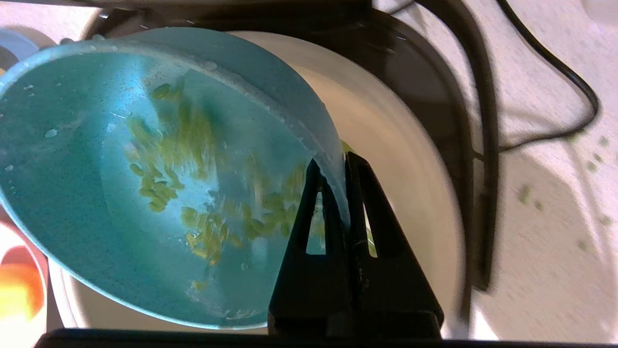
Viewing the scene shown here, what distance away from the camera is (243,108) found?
0.141 m

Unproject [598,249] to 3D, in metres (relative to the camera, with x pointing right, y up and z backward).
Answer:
(0.283, -0.072, -0.300)

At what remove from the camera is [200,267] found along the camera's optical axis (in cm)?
17.1

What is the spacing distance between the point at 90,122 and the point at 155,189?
1.78 inches

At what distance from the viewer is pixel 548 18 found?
0.972 ft

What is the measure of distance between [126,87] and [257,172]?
0.225 feet

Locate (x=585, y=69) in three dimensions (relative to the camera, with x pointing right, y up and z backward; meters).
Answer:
(0.268, 0.103, -0.298)

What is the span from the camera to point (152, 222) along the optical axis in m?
0.170

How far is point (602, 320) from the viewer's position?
0.299 m

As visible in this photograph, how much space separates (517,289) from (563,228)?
3.00 inches

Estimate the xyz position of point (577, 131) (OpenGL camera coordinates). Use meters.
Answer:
(0.263, 0.043, -0.301)

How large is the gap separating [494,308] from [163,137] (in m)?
0.342

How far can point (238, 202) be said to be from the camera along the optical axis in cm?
16.7

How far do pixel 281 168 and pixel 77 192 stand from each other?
9.8 centimetres

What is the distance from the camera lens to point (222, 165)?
15.8cm

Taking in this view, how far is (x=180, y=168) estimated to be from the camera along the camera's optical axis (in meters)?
0.160

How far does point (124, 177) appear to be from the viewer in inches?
6.27

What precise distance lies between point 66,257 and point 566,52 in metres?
0.424
